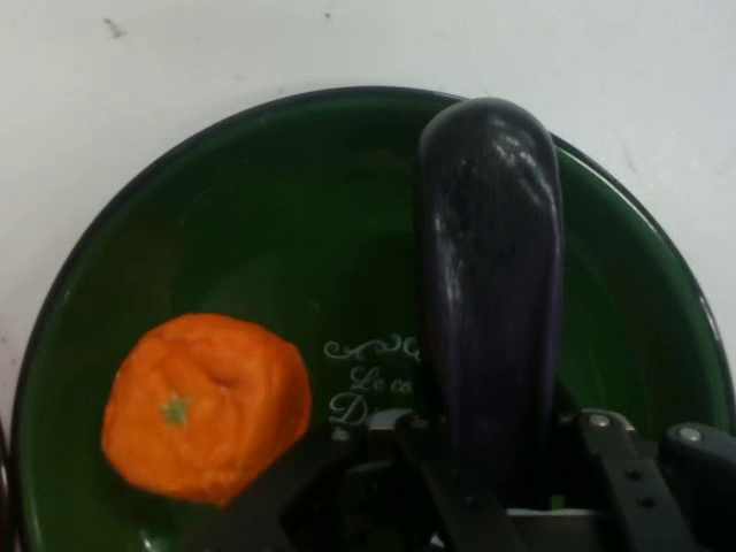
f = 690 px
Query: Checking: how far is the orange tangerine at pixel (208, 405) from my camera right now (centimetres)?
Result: 20.4cm
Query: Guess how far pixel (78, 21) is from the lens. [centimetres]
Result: 27.9cm
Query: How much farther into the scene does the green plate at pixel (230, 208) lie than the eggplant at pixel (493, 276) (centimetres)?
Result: 10.2cm
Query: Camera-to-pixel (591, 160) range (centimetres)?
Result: 24.7cm
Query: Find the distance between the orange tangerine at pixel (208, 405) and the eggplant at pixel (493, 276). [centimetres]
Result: 10.0cm
